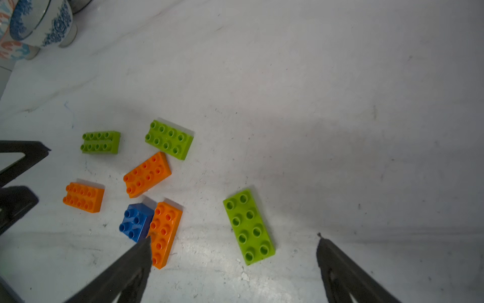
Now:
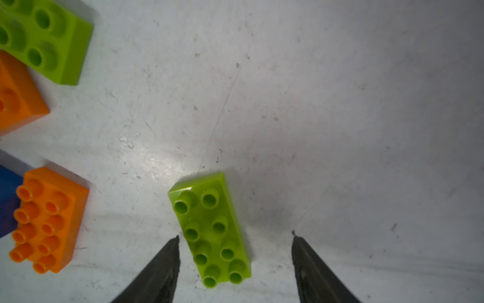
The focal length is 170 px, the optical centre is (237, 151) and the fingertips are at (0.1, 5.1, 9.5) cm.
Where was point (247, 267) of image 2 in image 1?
[271, 245]
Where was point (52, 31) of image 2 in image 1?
[182, 141]
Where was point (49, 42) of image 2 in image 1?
[179, 145]
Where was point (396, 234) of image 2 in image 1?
[364, 212]
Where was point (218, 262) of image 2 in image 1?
[252, 243]
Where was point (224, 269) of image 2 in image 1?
[257, 247]
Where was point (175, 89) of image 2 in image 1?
[224, 153]
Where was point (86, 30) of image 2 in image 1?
[191, 138]
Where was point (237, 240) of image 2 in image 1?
[261, 225]
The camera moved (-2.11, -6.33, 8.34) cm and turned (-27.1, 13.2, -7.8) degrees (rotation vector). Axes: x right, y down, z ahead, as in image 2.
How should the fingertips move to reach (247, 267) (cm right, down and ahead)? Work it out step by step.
Match in image 1: (271, 245)
Lens distortion: small
With the camera's turn undone = (271, 245) rotated by (27.1, -13.2, 7.8) degrees = (223, 157)
Shift in y = 157 − 267 = -110 px
Pixels from centre = 157 − 151 = 6 px
Depth = (focal length × move down − pixels from centre × move ahead) / shift = (170 × (-6.33) − 6 × 8.34) / (-110) = (-1076.1 − 50.04) / (-110) = -1126.14 / (-110) = 10.2 cm
Right of the camera ≈ 0.6 cm
Down from the camera ≈ 6.5 cm
From the fingertips = (right, down, depth) − fingertips = (0.6, 6.5, 10.2) − (0.1, 5.1, 9.5) = (0.5, 1.4, 0.7) cm
Between the fingers? maybe
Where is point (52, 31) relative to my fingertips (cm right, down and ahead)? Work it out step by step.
Match in image 1: (182, 141)
Lens distortion: small
With the camera's turn undone = (182, 141) rotated by (27.1, -13.2, 7.8) degrees = (127, 30)
Shift in x = 127 − 52 = 75 px
Pixels from centre = 127 − 237 = -110 px
Depth = (focal length × move right − pixels from centre × move ahead) / shift = (170 × (-2.11) − (-110) × 8.34) / 75 = (-358.7 − (-917.4)) / 75 = 558.7 / 75 = 7.4 cm
Right of the camera ≈ -8.2 cm
Down from the camera ≈ -4.9 cm
From the fingertips = (right, down, depth) − fingertips = (-8.2, -4.9, 7.4) − (0.1, 5.1, 9.5) = (-8.3, -10.0, -2.1) cm
Between the fingers? no
